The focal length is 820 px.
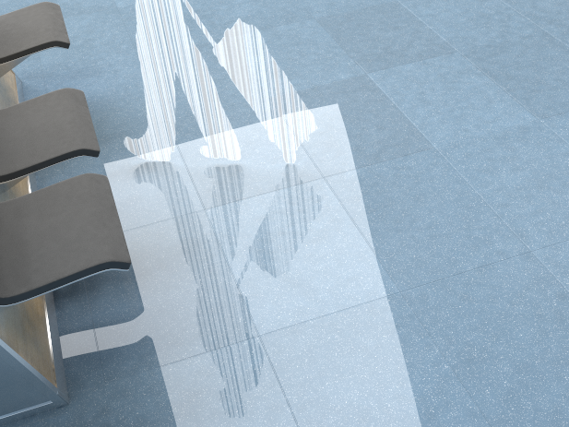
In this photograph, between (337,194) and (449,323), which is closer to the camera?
(449,323)

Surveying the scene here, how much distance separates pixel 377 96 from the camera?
12.3 feet

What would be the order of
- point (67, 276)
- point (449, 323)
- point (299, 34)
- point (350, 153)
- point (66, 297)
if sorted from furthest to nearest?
point (299, 34) > point (350, 153) > point (66, 297) > point (449, 323) > point (67, 276)

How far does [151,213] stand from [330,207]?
27.4 inches

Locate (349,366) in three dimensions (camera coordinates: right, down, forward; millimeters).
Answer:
(198, 462, 2461)

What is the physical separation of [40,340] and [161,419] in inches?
18.6

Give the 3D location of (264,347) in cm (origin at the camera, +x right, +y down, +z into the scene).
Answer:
(-6, 42, 256)

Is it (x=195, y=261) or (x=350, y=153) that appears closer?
(x=195, y=261)

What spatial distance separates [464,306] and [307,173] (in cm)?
96

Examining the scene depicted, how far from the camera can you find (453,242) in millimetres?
2875

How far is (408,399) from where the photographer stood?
92.0 inches

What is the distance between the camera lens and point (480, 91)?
3701mm

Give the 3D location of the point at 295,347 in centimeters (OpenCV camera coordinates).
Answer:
(3, 42, 255)

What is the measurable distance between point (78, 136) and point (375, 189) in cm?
113

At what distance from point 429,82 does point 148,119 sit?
4.38ft

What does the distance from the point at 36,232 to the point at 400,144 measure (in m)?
1.58

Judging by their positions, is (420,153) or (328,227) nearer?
(328,227)

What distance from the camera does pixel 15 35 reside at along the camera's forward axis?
371cm

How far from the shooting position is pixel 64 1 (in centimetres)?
506

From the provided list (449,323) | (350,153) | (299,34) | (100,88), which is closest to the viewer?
(449,323)

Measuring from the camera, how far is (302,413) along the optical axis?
2338 millimetres

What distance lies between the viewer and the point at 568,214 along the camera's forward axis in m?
2.93

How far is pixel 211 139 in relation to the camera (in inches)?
133
